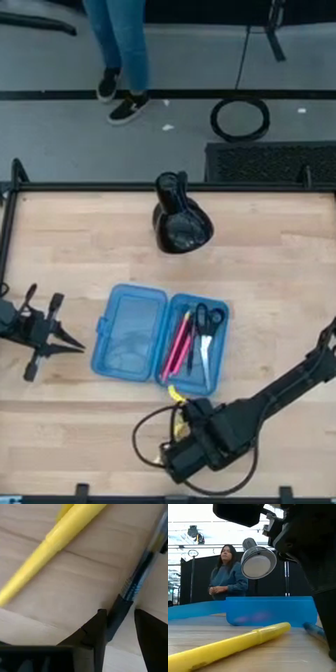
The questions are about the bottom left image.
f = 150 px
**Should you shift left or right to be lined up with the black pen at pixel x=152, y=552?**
right

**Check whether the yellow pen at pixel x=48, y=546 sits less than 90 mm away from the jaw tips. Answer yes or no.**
yes

